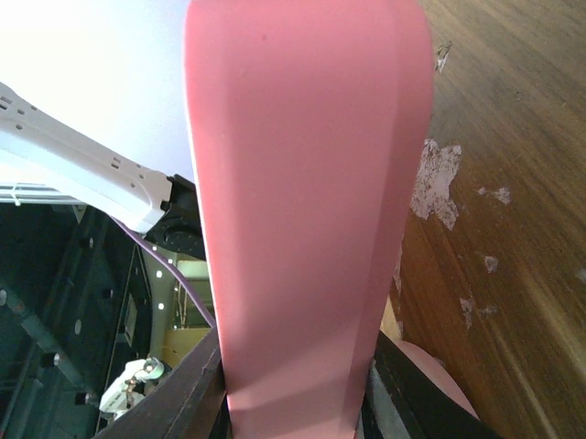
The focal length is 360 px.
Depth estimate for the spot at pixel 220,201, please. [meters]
Approx. 0.048 meters
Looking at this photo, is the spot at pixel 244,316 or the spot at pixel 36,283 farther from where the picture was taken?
The spot at pixel 36,283
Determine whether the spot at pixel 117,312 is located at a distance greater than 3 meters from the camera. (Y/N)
Y
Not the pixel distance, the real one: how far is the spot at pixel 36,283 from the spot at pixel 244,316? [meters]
Approx. 3.516 meters
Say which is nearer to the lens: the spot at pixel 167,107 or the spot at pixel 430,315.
The spot at pixel 430,315
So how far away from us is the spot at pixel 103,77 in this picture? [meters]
Approx. 0.604 meters
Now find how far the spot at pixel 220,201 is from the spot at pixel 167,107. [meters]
Approx. 0.687 meters
